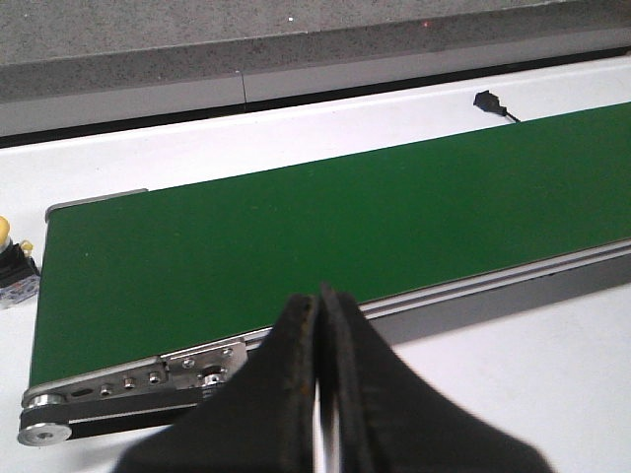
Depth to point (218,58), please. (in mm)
approx. 532mm
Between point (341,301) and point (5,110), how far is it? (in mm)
approx. 547mm
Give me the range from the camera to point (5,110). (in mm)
approx. 521mm
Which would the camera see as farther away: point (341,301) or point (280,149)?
point (280,149)
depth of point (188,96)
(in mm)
approx. 564mm
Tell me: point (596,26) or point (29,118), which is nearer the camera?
point (29,118)
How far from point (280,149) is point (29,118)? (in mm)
approx. 278mm
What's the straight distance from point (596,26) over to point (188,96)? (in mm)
approx. 517mm
